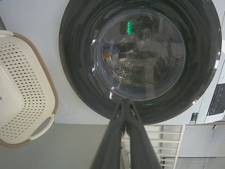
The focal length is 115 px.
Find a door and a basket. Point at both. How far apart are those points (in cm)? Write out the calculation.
Door: pixel (77, 70), depth ≈ 36.0 cm
Basket: pixel (14, 94), depth ≈ 40.2 cm
Difference in the image plane ≈ 26.6 cm
Depth difference = 40.2 - 36.0 = 4.2 cm
Straight-line distance = √(difference in the image plane² + depth difference²) = √(26.6² + 4.2²) = 26.9 cm
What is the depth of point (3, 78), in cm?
37.1
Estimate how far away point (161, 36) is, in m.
0.34
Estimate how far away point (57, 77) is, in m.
0.43
